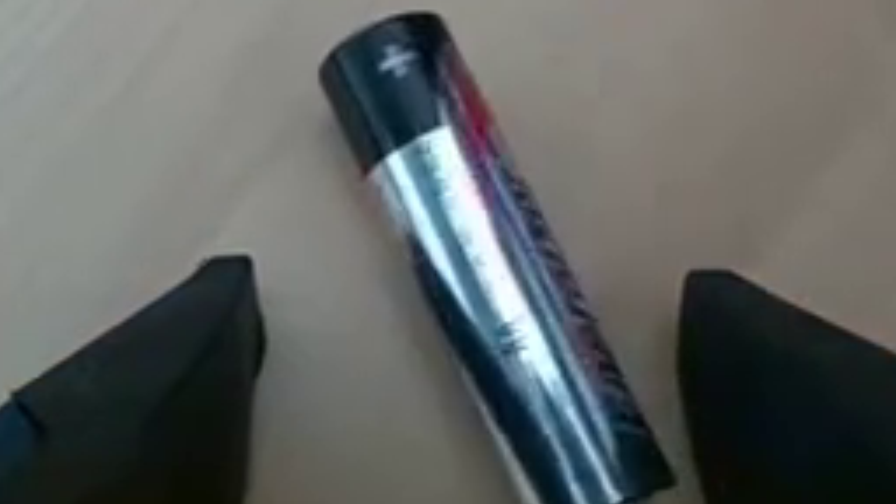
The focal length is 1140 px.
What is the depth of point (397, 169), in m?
0.097
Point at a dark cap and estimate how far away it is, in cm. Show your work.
Position in the image: (393, 89)
Opposite edges: (334, 115), (447, 58)
Size in the image = sqrt((447 - 334)^2 + (115 - 58)^2) = 127 px
Actual size: about 1.1 cm
Depth = focal length * actual size / size in the image = 1140 * 1.1 / 127 = 9.9 cm
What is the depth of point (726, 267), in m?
0.106
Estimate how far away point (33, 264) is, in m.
0.103
